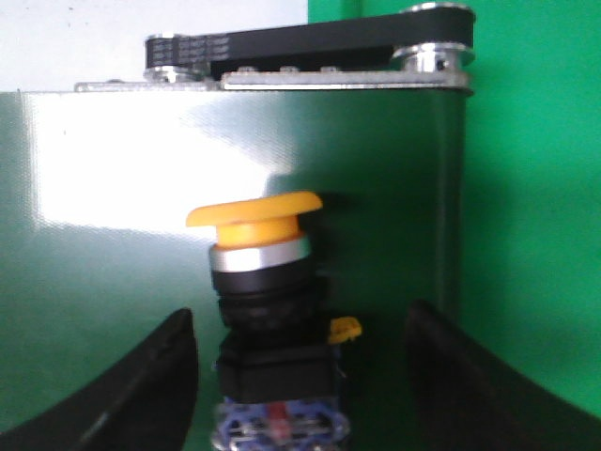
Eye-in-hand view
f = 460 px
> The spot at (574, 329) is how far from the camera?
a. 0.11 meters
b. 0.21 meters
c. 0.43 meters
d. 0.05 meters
b.
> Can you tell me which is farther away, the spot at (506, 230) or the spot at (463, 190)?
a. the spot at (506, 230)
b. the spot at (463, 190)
a.
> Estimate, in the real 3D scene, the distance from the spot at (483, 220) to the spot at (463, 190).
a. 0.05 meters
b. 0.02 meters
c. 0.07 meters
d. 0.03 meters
c.
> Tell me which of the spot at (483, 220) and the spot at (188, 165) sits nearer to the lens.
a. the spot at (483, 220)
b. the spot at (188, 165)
b.
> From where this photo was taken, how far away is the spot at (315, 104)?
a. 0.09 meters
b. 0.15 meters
b.
